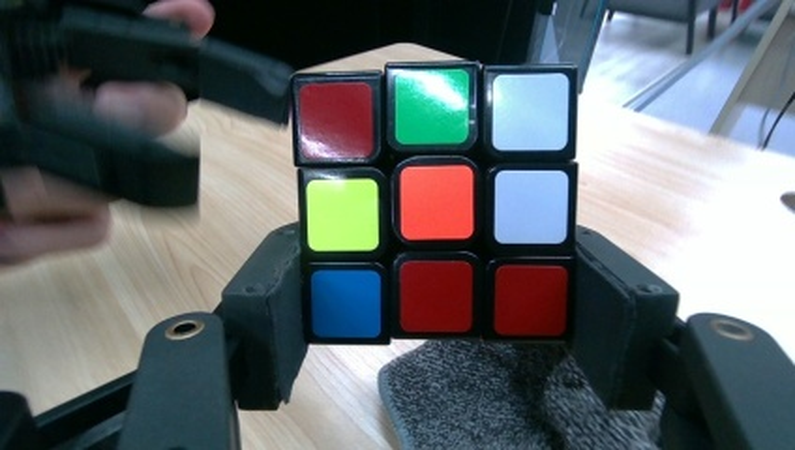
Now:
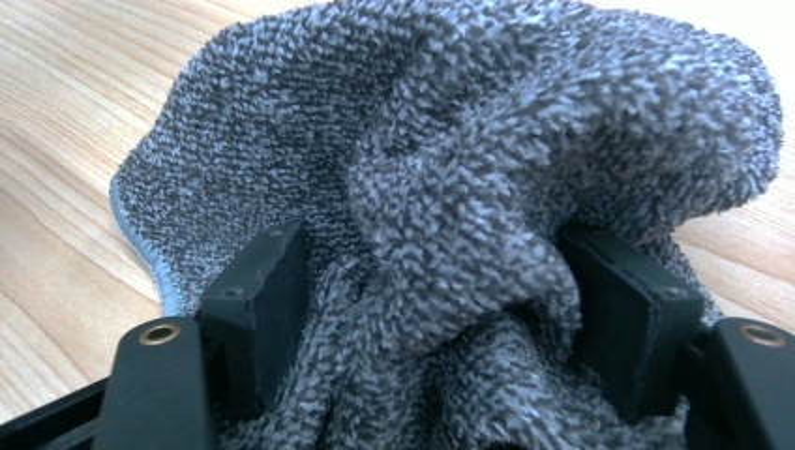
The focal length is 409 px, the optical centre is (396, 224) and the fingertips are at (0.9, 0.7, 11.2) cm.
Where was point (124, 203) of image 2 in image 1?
[392, 387]
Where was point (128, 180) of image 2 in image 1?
[398, 374]
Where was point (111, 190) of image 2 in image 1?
[381, 378]
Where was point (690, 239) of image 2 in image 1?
out of view
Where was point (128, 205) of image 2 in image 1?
[394, 388]
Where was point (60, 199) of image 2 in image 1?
[338, 381]
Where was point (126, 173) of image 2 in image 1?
[397, 370]
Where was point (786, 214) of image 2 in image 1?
out of view
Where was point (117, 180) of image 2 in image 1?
[388, 373]
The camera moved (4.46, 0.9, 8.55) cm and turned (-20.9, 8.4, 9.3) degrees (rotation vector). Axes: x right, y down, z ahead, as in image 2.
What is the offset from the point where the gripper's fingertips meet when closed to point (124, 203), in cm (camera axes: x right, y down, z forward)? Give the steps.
Same point in image 1: (392, 387)
Lens distortion: small
Corrected for the turn = (392, 387) rotated by (20.9, -8.4, -9.3) degrees = (347, 234)
Disparity in x = 347 - 124 = 223 px
Pixels from centre = 347 - 396 = -49 px
Depth = (focal length * move right - pixels from centre * move ahead) / disparity = (409 * 4.46 - (-49) * 8.55) / 223 = (1824.14 - (-418.95)) / 223 = 2243.09 / 223 = 10.1 cm
Right of the camera = (x - centre x) * depth / focal length = (124 - 396) * 10.1 / 409 = -6.7 cm
Down from the camera = (y - centre y) * depth / focal length = (203 - 224) * 10.1 / 409 = -0.5 cm
Offset = (right, down, depth) - fingertips = (-6.7, -0.5, 10.1) - (0.9, 0.7, 11.2) = (-7.6, -1.2, -1.1) cm
Between the fingers? no
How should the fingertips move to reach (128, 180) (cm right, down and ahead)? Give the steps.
Same point in image 1: (398, 374)
Lens distortion: small
Corrected for the turn = (398, 374) rotated by (20.9, -8.4, -9.3) degrees = (350, 222)
Disparity in x = 350 - 128 = 222 px
Pixels from centre = 350 - 396 = -46 px
Depth = (focal length * move right - pixels from centre * move ahead) / disparity = (409 * 4.46 - (-46) * 8.55) / 222 = (1824.14 - (-393.3)) / 222 = 2217.44 / 222 = 10.0 cm
Right of the camera = (x - centre x) * depth / focal length = (128 - 396) * 10.0 / 409 = -6.6 cm
Down from the camera = (y - centre y) * depth / focal length = (180 - 224) * 10.0 / 409 = -1.1 cm
Offset = (right, down, depth) - fingertips = (-6.6, -1.1, 10.0) - (0.9, 0.7, 11.2) = (-7.5, -1.8, -1.2) cm
Between the fingers? no
